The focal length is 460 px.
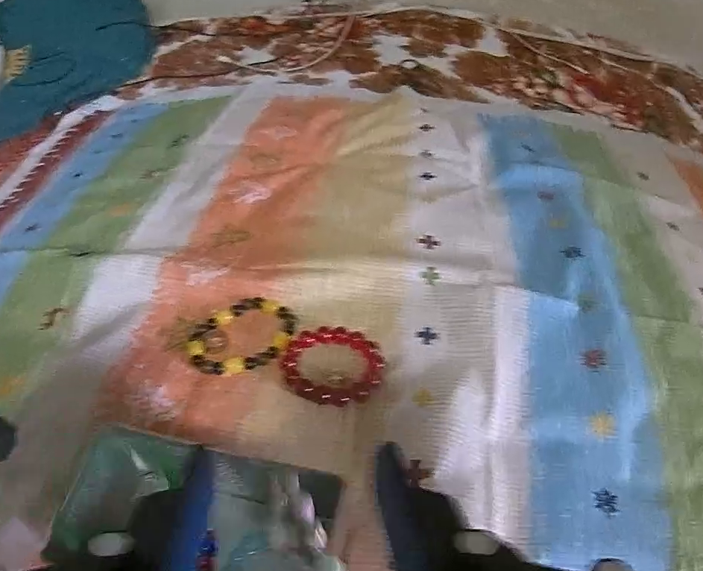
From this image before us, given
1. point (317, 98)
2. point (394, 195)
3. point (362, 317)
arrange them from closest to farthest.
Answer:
point (362, 317)
point (394, 195)
point (317, 98)

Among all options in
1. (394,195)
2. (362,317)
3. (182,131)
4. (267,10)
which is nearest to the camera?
(362,317)

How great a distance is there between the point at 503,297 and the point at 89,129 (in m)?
0.69

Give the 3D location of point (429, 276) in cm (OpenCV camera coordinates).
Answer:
(6.5, -0.8, 37.7)

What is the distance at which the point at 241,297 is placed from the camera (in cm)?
37.3

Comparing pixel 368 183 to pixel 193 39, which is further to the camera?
pixel 193 39

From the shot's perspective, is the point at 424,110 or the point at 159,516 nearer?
the point at 159,516

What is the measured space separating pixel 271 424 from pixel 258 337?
0.08 meters

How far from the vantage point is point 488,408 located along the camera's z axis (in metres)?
0.30

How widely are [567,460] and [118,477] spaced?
0.943 feet

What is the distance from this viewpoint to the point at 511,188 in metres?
0.49

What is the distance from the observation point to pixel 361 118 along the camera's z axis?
23.66 inches

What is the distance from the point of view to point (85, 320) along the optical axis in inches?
13.74

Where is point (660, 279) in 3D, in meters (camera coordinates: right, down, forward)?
(0.325, -0.019, 0.403)

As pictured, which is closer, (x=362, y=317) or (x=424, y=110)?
(x=362, y=317)

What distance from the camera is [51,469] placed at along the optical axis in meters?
0.25

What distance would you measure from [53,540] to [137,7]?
117.0 cm

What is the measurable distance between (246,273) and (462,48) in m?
0.68

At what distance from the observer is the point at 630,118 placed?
2.245 feet

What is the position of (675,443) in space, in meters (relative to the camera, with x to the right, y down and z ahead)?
(0.258, 0.109, 0.276)

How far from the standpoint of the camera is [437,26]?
82.7 centimetres

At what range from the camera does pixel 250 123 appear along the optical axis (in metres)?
0.60

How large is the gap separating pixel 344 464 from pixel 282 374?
82mm
